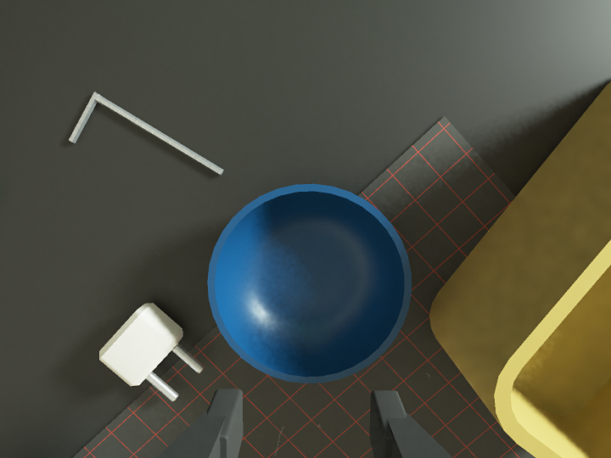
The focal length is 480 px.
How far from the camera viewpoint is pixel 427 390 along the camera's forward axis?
0.235m

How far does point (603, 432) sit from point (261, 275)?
168 mm

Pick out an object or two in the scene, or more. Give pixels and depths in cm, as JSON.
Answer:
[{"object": "hex key", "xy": [142, 126], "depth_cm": 21.9}, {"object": "bowl", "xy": [309, 283], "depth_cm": 22.5}, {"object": "plug", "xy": [146, 349], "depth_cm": 21.6}]

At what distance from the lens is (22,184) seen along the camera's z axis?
22.6cm

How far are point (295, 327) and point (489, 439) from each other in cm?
11.3

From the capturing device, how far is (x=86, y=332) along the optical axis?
0.234 meters

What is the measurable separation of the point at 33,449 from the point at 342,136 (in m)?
0.219

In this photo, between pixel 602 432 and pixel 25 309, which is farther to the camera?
pixel 25 309

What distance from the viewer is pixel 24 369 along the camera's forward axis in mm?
237

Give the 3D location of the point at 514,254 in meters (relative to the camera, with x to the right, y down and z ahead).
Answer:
(0.082, 0.010, 0.188)

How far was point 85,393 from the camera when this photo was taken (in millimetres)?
238

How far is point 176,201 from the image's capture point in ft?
0.741

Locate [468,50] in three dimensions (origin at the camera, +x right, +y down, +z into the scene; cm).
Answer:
(7.3, -8.1, 21.6)

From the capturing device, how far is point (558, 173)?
7.87 inches

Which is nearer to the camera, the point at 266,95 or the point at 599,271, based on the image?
the point at 599,271

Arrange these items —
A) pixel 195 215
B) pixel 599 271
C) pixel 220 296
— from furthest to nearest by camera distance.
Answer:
pixel 195 215, pixel 220 296, pixel 599 271

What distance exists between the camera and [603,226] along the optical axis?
0.149 metres

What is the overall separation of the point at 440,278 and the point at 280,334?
0.263 feet
